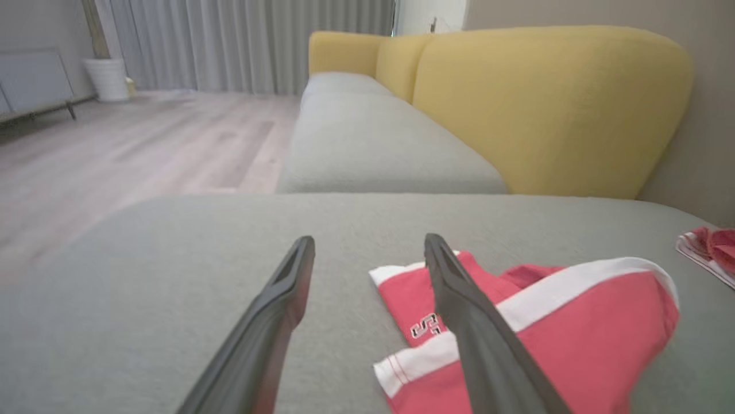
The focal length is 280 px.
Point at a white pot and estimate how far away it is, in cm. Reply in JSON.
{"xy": [105, 69], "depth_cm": 244.5}
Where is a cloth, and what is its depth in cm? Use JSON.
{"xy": [590, 312], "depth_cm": 19.1}
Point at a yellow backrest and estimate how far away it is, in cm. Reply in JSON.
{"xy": [563, 98], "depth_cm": 58.5}
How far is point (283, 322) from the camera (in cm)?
7.4
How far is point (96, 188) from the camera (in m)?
1.170
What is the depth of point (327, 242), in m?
0.336
